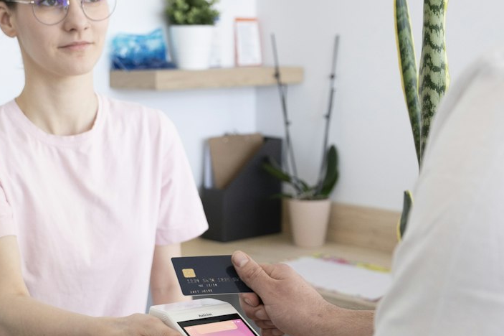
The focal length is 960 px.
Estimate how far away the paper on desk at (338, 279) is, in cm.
286.3
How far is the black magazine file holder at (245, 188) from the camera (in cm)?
343.6
